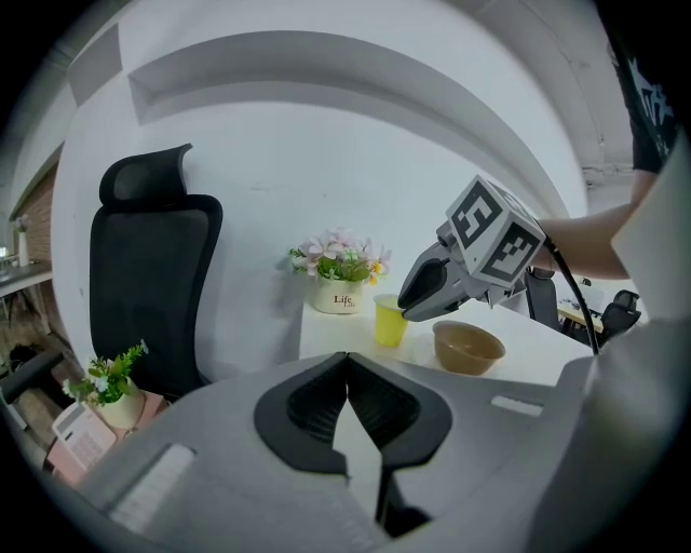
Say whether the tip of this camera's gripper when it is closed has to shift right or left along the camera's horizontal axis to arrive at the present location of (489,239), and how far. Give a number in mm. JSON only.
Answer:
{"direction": "right", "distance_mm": 109}

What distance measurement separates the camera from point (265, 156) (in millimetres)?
363

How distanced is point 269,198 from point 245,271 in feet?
0.696

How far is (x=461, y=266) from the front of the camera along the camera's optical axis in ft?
0.525

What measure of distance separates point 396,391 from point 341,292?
297mm

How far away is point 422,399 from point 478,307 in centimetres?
66.6

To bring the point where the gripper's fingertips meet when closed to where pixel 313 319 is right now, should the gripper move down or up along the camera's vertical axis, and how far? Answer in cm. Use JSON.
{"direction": "down", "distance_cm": 4.0}

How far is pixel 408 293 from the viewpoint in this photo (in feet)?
0.787

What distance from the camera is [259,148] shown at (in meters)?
0.354

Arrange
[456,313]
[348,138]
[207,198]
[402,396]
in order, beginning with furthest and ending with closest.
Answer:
[456,313] > [348,138] > [207,198] > [402,396]

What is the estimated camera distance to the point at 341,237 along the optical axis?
36.7 cm

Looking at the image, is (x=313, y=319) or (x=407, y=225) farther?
(x=407, y=225)

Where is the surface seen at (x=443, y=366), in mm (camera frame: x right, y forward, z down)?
(146, 203, 137)

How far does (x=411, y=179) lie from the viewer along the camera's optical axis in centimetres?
46.0

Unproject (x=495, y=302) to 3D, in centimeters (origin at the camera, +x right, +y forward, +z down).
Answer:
(17.5, 15.0, 3.3)

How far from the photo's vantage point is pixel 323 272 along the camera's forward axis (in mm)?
351

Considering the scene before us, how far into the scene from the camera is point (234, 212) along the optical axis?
378mm

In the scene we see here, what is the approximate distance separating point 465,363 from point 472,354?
0.075 metres

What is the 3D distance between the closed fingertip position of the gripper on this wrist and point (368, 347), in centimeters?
16.7

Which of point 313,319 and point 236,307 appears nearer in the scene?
point 313,319

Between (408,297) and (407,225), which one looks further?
(407,225)

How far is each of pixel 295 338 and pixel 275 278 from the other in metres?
0.198

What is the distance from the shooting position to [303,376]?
0.074m

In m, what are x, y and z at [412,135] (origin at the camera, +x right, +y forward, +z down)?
(0.229, 0.428, -0.473)

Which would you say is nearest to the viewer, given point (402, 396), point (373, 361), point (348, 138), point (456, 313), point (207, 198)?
point (402, 396)

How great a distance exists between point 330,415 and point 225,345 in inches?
20.87

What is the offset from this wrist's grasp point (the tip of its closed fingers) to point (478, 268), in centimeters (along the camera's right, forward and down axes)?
(10.4, 0.5, -5.9)
